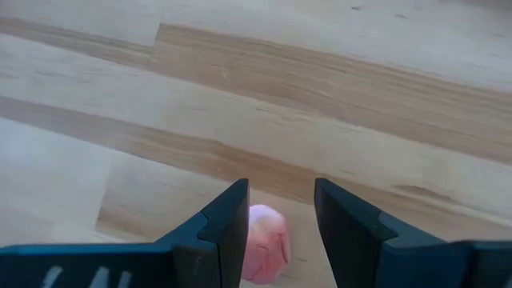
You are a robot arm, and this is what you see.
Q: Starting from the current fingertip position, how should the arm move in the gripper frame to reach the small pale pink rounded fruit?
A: To get to the small pale pink rounded fruit: 7mm left, 34mm down and 3mm forward.
